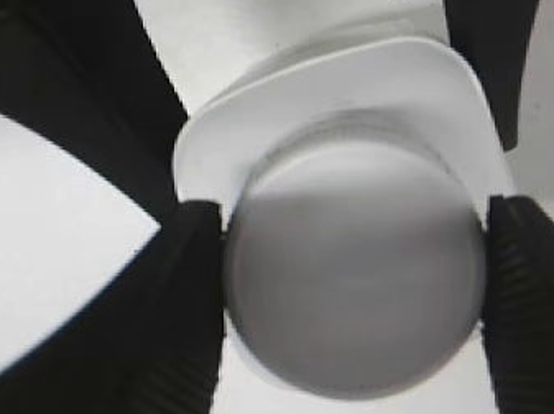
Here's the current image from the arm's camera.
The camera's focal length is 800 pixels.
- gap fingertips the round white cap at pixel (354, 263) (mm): 3
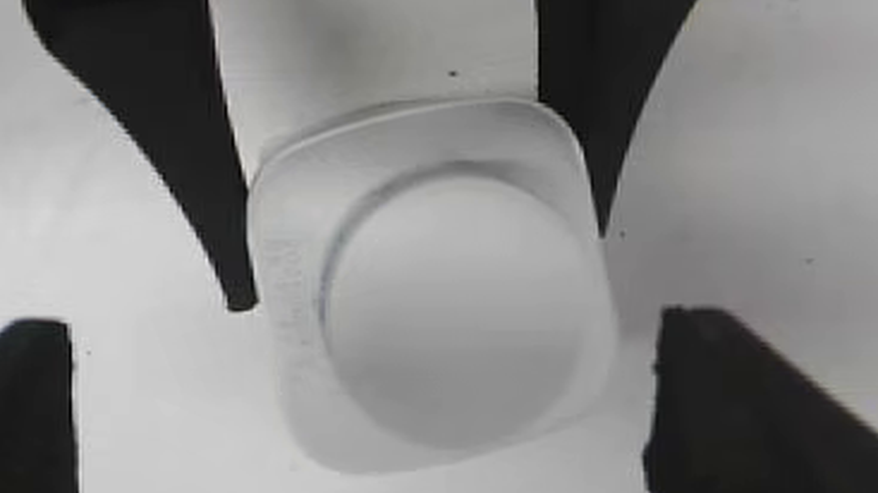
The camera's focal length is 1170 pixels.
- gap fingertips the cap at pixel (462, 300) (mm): 51
